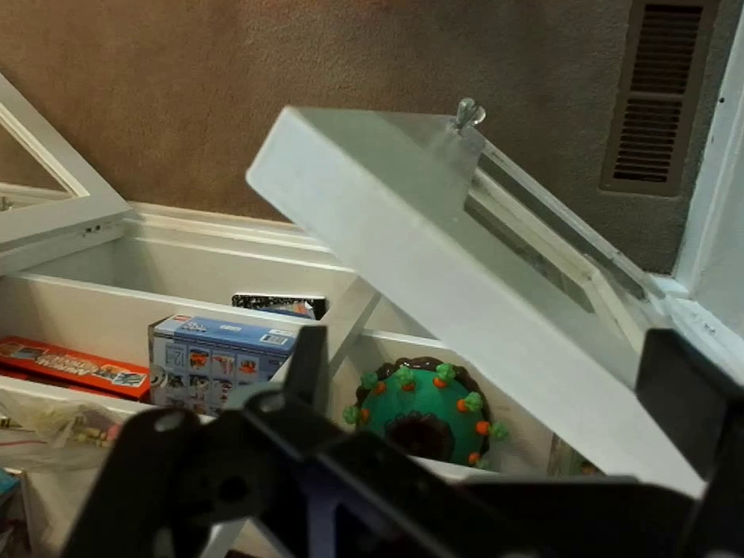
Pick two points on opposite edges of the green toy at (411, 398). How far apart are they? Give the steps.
True size: about 19.3 cm
Edges: (363, 376), (499, 440)
Size in the image = sqrt((499 - 363)^2 + (440 - 376)^2) = 150 px
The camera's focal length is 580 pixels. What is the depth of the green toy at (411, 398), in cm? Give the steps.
Depth = focal length * true size / size in the image = 580 * 19.3 / 150 = 74.6 cm
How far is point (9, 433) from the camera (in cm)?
44.5
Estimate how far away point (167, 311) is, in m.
0.84
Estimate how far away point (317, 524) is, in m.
0.10
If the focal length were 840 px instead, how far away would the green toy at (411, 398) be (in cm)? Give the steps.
Depth = focal length * true size / size in the image = 840 * 19.3 / 150 = 108.1 cm
